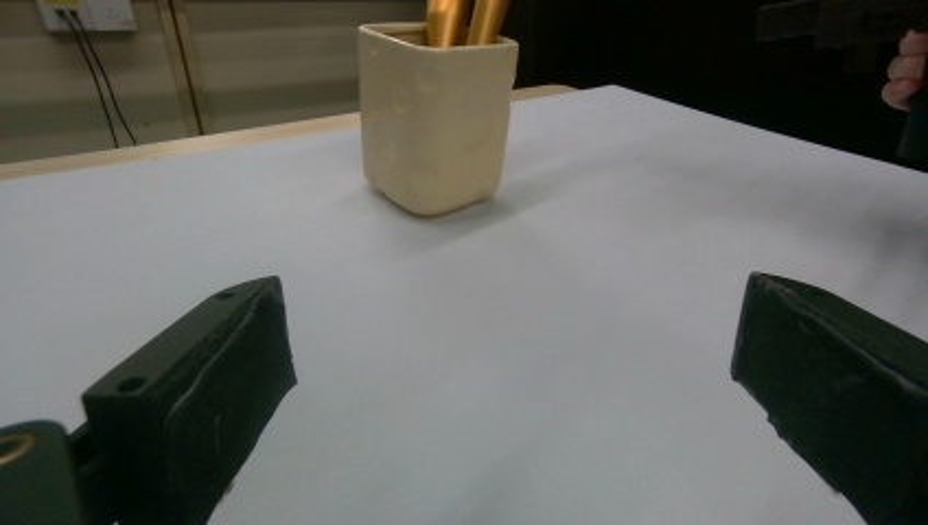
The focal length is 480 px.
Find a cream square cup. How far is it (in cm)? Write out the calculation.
Location: (436, 92)
Edges: (438, 49), (438, 213)
Size in the image = 213 − 49 = 164 px
Real size ≈ 10.1 cm
Depth = focal length × real size ÷ size in the image = 480 × 10.1 ÷ 164 = 29.6 cm
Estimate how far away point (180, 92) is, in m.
1.281
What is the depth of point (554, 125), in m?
0.516
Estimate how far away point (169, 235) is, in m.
0.280
